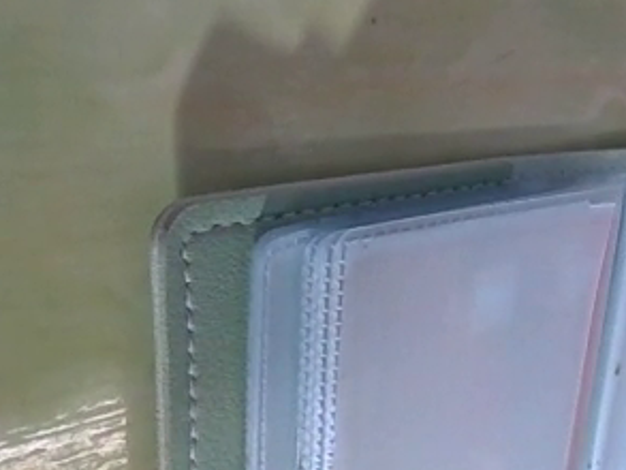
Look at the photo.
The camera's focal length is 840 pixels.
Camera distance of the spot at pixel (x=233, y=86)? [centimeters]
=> Approximately 10.6cm.
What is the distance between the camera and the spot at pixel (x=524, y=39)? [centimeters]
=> Looks like 12.6cm.
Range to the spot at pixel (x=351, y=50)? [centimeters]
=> 11.2cm, roughly.
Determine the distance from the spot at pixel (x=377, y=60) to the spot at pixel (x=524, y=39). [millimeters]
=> Somewhere around 27mm.
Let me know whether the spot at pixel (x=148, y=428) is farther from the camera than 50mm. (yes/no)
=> yes
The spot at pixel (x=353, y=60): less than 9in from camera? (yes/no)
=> yes
